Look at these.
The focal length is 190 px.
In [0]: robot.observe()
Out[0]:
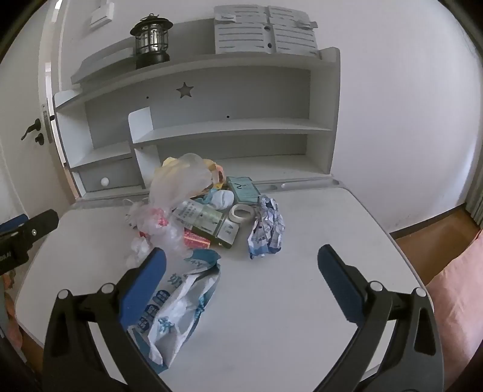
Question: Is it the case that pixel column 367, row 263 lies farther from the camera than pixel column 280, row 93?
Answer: no

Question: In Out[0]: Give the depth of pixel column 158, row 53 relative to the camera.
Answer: 350 mm

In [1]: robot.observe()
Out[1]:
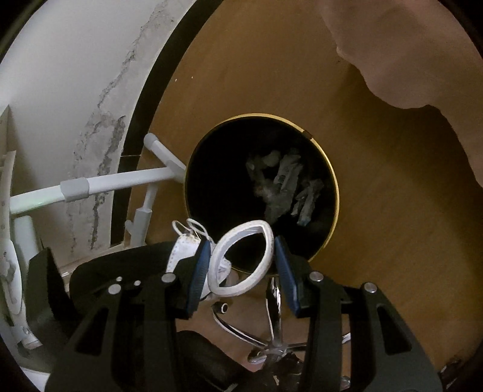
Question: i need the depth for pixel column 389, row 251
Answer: 380 mm

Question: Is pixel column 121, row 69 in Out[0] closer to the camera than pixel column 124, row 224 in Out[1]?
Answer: yes

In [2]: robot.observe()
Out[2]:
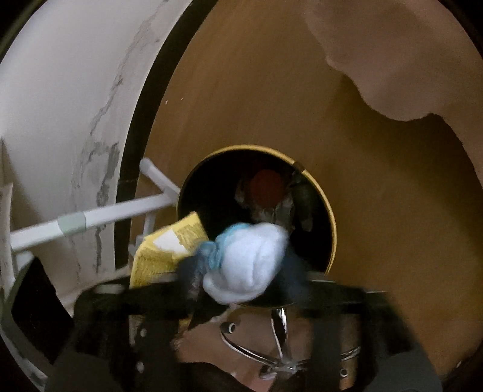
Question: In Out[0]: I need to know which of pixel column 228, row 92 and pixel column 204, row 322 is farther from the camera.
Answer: pixel column 228, row 92

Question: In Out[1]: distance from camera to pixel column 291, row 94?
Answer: 449 mm

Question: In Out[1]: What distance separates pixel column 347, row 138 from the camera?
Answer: 403 mm

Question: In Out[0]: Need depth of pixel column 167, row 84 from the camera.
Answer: 489 mm

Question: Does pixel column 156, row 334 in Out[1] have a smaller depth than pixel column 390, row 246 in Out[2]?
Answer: yes

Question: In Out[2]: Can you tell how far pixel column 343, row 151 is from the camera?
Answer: 410 mm

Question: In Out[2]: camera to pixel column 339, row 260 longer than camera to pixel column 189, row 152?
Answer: no

